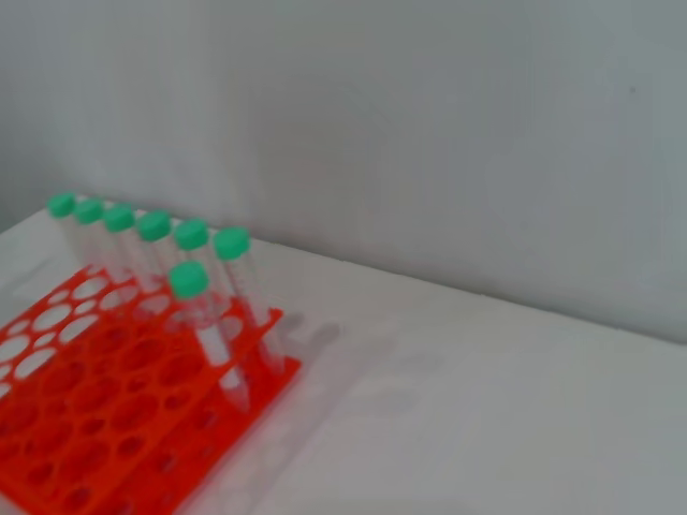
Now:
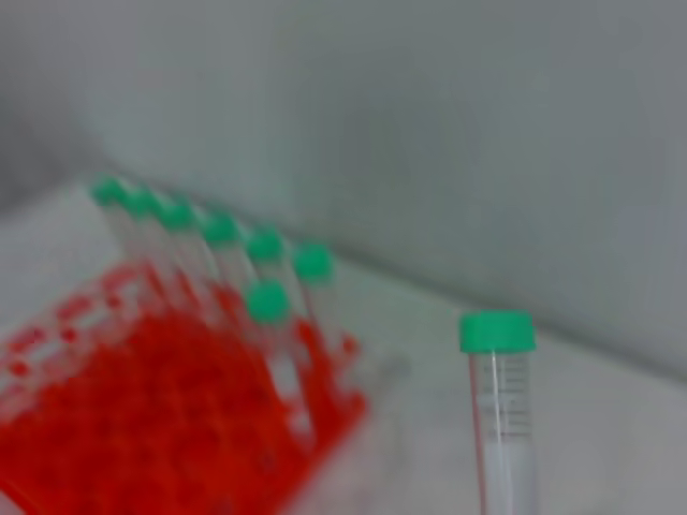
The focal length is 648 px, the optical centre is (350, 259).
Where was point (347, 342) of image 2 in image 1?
[274, 311]
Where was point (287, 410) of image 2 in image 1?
[220, 375]
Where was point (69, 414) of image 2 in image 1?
[31, 398]
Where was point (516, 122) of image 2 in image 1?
[409, 107]
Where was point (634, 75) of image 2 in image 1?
[494, 55]
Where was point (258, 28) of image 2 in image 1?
[184, 44]
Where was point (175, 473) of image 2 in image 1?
[121, 435]
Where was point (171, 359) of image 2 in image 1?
[120, 345]
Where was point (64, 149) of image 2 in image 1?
[33, 176]
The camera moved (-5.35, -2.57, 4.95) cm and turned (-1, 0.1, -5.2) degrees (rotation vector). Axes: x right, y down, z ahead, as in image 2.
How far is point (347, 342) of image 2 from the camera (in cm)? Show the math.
Match in image 1: (274, 311)
Lens distortion: small
Without the rotation = (274, 311) rotated by (1, -0.1, 5.2) degrees = (269, 293)
Shift in x = 269 − 347 = -78 px
Pixels from centre = 269 − 350 = -81 px
Depth = (focal length × move right − pixels from centre × move ahead) ÷ shift = (648 × (-5.35) − (-81) × 4.95) ÷ (-78) = (-3466.8 − (-400.95)) ÷ (-78) = -3065.85 ÷ (-78) = 39.3 cm
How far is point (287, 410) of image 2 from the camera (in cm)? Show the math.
Match in image 1: (220, 375)
Lens distortion: small
Without the rotation = (220, 375) rotated by (1, -0.1, 5.2) degrees = (210, 351)
Shift in x = 210 − 287 = -77 px
Pixels from centre = 210 − 350 = -140 px
Depth = (focal length × move right − pixels from centre × move ahead) ÷ shift = (648 × (-5.35) − (-140) × 4.95) ÷ (-77) = (-3466.8 − (-693)) ÷ (-77) = -2773.8 ÷ (-77) = 36.0 cm
